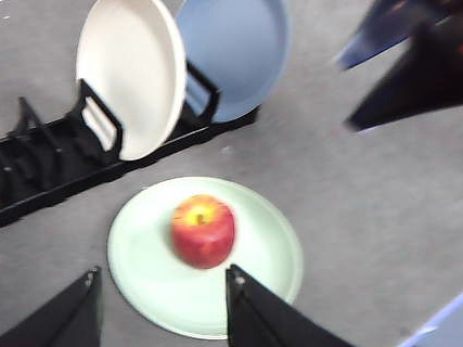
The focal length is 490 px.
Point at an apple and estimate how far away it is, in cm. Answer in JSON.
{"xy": [202, 220], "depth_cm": 49.4}
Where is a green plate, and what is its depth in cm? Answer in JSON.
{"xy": [180, 296], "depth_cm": 50.4}
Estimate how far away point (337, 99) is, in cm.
74.3
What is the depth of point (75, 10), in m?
0.848
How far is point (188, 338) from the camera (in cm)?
48.0
